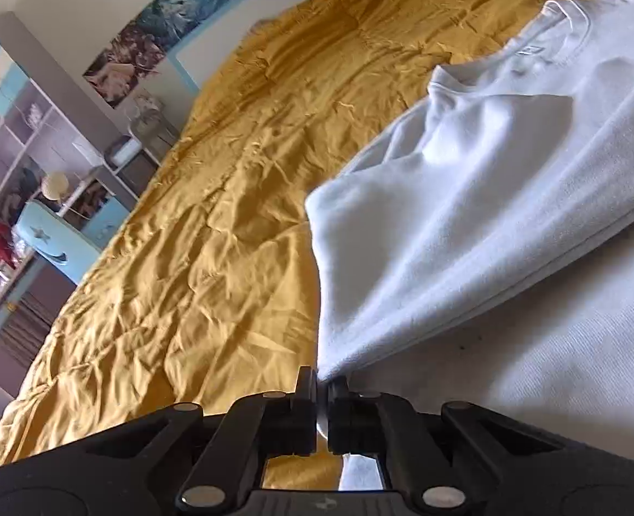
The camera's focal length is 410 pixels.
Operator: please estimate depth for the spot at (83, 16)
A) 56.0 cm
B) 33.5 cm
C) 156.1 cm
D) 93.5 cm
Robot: C)
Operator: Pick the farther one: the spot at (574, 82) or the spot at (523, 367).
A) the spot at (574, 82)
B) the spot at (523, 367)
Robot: A)
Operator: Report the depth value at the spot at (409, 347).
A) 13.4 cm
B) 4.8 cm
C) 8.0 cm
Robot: A)
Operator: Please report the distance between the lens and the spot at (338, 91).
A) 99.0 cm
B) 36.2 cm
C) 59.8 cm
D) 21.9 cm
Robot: C)
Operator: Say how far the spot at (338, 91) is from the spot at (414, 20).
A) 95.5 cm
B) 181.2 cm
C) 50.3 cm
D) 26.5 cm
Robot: C)
